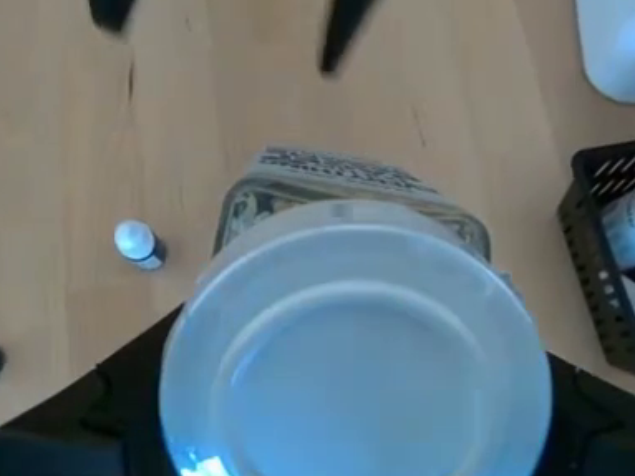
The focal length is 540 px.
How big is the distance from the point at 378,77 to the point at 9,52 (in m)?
0.227

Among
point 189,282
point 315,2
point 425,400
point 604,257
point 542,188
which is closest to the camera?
point 425,400

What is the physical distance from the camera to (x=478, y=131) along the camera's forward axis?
317 millimetres

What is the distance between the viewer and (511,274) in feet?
0.973

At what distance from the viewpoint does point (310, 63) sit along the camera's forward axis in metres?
0.323

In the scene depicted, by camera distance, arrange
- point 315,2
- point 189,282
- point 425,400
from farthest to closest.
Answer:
point 315,2 → point 189,282 → point 425,400

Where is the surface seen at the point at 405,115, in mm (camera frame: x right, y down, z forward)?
(50, -71, 317)

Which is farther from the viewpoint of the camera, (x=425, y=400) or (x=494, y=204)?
(x=494, y=204)

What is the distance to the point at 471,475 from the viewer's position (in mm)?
57

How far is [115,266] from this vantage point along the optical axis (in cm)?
28.7

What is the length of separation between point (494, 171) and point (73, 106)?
0.247 metres

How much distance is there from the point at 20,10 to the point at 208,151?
0.516 feet

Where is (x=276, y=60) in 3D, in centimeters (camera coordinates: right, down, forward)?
(-2.5, -10.7, 32.2)

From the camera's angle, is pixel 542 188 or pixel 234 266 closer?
pixel 234 266

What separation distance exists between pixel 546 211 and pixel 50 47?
307 millimetres

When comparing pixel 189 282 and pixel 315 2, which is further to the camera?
pixel 315 2

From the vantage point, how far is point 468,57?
328 millimetres

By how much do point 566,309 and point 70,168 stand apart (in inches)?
11.13

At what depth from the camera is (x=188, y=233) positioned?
293 mm

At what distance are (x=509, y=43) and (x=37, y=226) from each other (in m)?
0.296

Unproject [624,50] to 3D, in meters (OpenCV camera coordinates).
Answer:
(0.158, -0.097, 0.291)

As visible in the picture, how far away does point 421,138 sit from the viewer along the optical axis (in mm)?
314

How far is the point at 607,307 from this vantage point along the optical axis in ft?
0.879
